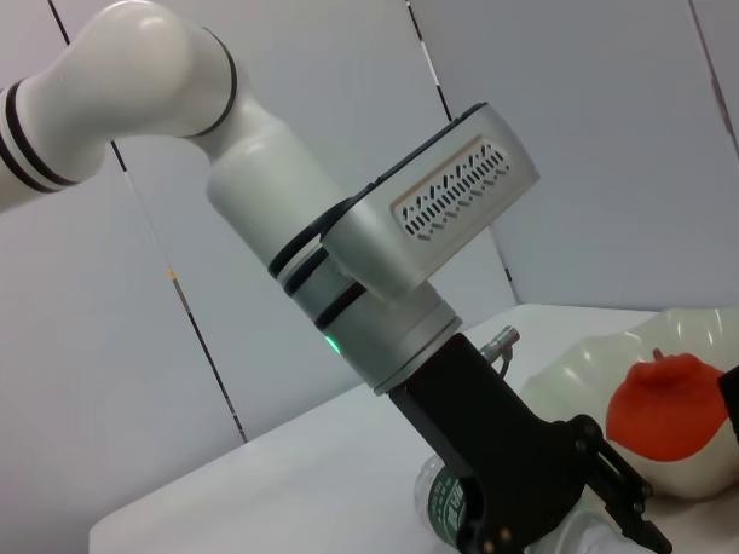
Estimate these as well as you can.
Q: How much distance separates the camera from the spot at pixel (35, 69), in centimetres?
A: 82.4 cm from the camera.
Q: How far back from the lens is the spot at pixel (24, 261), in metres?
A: Its depth is about 0.823 m.
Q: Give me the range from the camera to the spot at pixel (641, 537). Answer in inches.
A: Its depth is about 14.4 in.
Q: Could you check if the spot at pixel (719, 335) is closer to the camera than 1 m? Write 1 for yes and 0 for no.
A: 1
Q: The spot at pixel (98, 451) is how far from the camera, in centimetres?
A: It's 84.8 cm away.
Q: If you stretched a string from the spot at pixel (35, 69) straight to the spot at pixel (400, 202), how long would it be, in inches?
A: ~25.7 in
